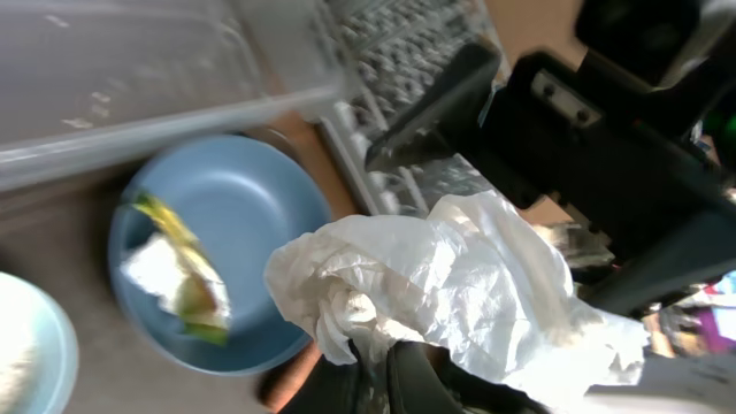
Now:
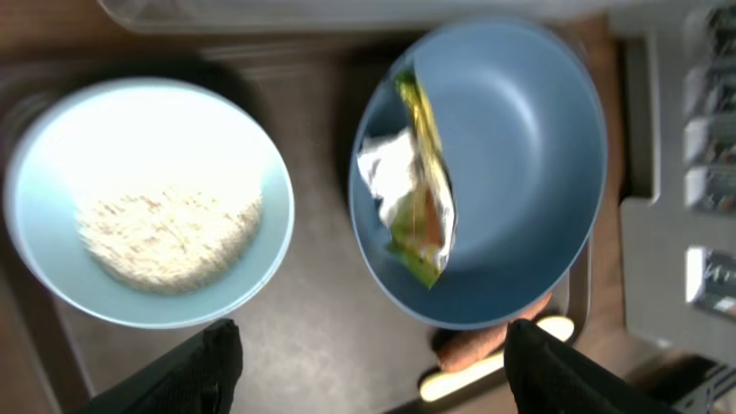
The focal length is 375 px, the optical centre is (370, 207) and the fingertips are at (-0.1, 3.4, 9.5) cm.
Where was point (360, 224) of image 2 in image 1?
[145, 322]
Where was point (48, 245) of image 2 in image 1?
out of view
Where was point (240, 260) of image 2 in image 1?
[24, 407]
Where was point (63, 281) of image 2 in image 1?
out of view
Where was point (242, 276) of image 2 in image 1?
out of view
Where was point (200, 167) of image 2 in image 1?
out of view
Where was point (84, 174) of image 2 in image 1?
out of view
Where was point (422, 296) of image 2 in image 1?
[223, 356]
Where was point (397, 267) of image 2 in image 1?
[196, 343]
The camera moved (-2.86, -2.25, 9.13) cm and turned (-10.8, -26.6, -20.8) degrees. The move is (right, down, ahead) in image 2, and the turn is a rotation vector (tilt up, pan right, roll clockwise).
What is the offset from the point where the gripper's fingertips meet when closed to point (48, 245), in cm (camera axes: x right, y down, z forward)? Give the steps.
Match in image 1: out of view, so can't triangulate
Depth ≈ 17.1 cm
Right of the camera ≈ -14.9 cm
Down from the camera ≈ 1.8 cm
Offset = (right, down, depth) - fingertips = (-14.9, 1.8, 17.1) - (-0.1, 3.4, 9.5) = (-14.8, -1.6, 7.6) cm
If I closed now, would that point be between the fingertips? no
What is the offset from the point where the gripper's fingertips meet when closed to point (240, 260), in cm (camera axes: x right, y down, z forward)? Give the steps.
Match in image 1: (24, 407)
Lens distortion: small
With the camera's turn undone = (24, 407) rotated by (10.8, 26.6, 20.8) degrees = (246, 218)
Disparity in y = 218 - 260 = -42 px
Pixels from centre = 218 - 207 = 11 px
Depth = (focal length · move down - pixels from centre · move ahead) / disparity = (375 · (-2.25) - 11 · 9.13) / (-42) = (-843.75 - 100.43) / (-42) = -944.18 / (-42) = 22.5 cm
Right of the camera = (x - centre x) · depth / focal length = (240 - 370) · 22.5 / 375 = -7.8 cm
Down from the camera = (y - centre y) · depth / focal length = (260 - 207) · 22.5 / 375 = 3.2 cm
Offset = (right, down, depth) - fingertips = (-7.8, 3.2, 22.5) - (-0.1, 3.4, 9.5) = (-7.7, -0.2, 13.0) cm
If I closed now, would that point be between the fingertips? no
